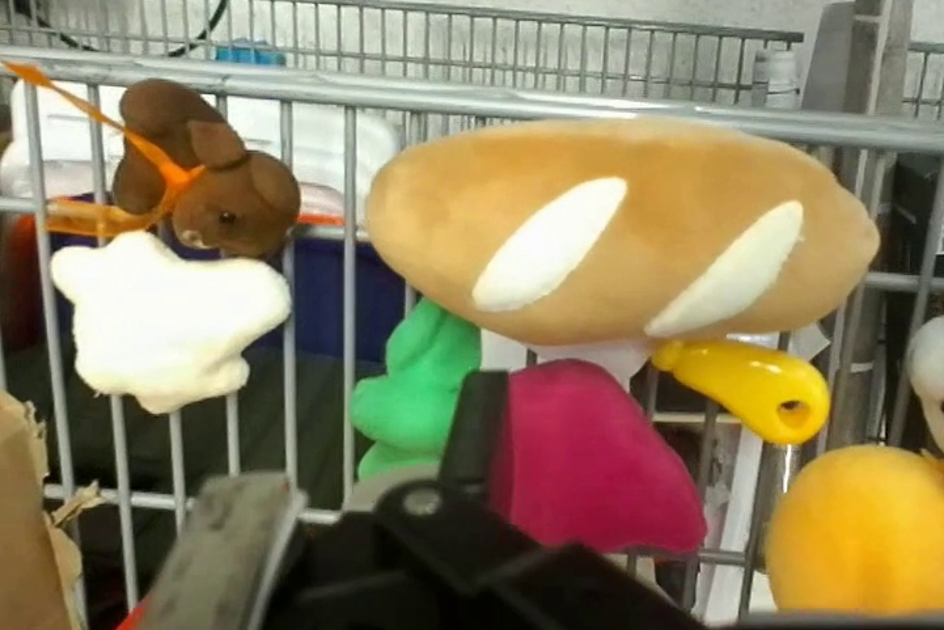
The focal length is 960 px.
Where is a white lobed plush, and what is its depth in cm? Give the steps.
Pixel: (166, 320)
Opposite edges: (74, 341), (288, 287)
Apparent span = √((288 - 74)² + (341 - 287)²) = 221 px
Physical span ≈ 6.4 cm
Distance from the camera = focal length · physical span / apparent span = 960 · 6.4 / 221 = 27.8 cm
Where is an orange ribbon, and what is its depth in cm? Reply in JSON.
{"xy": [180, 178], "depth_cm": 27.1}
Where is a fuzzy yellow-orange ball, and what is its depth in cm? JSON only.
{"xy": [880, 541], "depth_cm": 27.0}
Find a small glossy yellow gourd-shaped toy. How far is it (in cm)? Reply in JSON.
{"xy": [749, 387], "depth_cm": 29.3}
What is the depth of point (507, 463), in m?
0.15
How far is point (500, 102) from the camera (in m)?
0.28
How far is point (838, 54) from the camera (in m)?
0.83
